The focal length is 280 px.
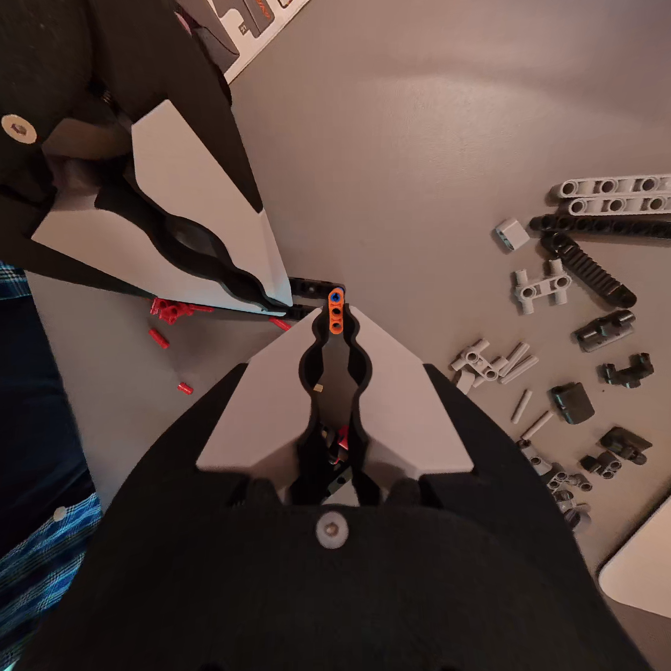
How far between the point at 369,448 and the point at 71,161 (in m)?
0.135

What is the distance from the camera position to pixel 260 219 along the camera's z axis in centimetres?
11.0

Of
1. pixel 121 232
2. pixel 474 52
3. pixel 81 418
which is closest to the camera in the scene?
pixel 121 232

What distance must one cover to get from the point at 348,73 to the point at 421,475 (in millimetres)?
170

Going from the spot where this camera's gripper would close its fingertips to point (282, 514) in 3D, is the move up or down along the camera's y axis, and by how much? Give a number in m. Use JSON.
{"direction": "down", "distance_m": 0.048}

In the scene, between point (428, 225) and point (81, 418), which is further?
point (81, 418)

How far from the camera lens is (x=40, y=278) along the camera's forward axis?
0.630 ft

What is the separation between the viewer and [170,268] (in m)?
0.111

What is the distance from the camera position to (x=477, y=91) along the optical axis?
129 millimetres

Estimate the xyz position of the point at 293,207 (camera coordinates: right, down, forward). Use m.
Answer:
(-0.023, -0.071, 0.156)

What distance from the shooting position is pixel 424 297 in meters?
0.163

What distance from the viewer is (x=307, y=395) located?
3.22 inches

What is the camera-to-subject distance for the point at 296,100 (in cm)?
13.9

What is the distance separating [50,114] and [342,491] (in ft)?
0.801

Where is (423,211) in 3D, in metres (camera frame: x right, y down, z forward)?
(0.046, -0.065, 0.148)

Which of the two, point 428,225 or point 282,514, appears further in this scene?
point 428,225

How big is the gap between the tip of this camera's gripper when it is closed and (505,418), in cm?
13.2

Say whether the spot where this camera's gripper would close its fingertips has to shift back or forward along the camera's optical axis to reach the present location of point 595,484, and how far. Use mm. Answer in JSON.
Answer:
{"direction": "forward", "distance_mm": 35}

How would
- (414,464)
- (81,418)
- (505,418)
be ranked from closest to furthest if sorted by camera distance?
1. (414,464)
2. (505,418)
3. (81,418)

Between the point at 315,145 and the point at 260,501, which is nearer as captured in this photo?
the point at 260,501

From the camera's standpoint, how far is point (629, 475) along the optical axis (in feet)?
0.597

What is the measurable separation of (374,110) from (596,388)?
0.197 metres

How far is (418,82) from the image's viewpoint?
130 millimetres

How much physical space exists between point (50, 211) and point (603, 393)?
26.8 centimetres

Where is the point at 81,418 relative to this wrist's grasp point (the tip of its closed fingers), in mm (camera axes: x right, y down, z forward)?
(-209, 83, 79)

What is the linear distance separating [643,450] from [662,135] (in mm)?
173

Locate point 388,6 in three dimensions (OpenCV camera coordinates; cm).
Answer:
(2.3, -14.4, 12.3)
